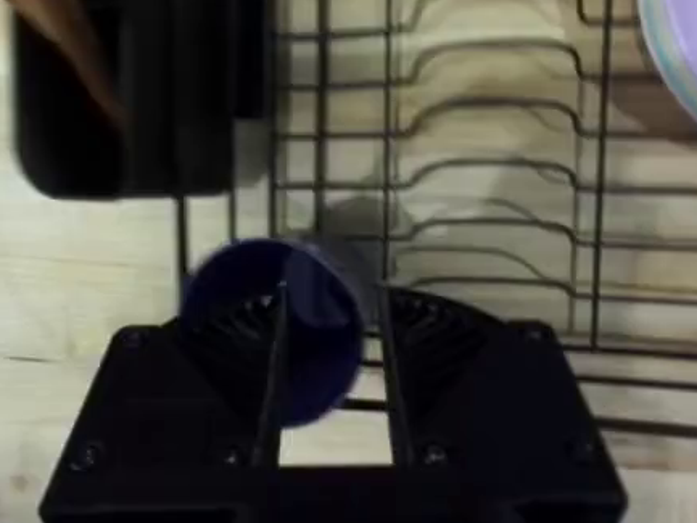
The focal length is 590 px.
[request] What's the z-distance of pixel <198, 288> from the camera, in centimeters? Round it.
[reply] 24
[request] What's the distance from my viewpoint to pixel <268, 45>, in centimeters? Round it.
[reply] 31
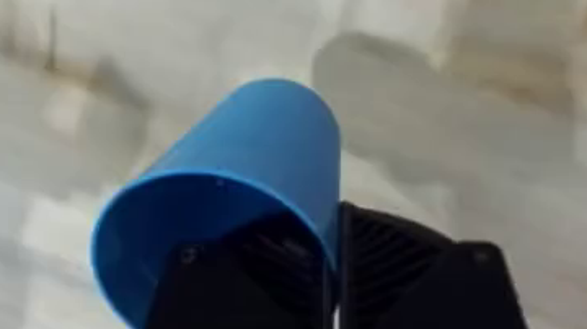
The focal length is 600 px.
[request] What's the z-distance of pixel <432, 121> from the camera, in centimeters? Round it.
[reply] 39
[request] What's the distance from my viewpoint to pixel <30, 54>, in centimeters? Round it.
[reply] 43
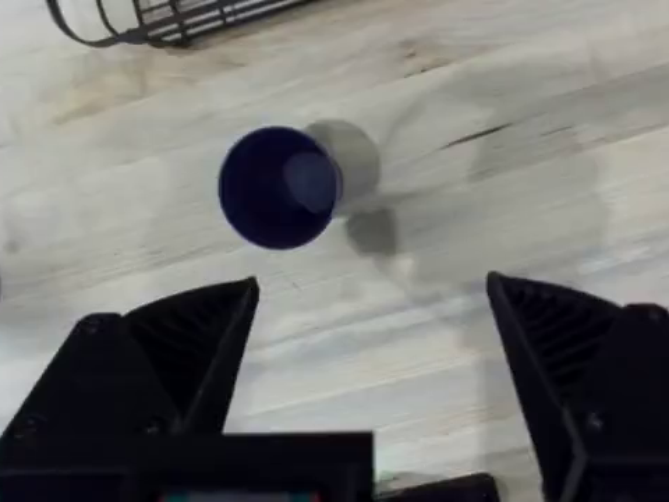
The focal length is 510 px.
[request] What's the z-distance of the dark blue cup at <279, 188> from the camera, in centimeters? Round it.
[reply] 42
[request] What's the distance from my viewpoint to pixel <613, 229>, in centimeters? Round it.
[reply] 39
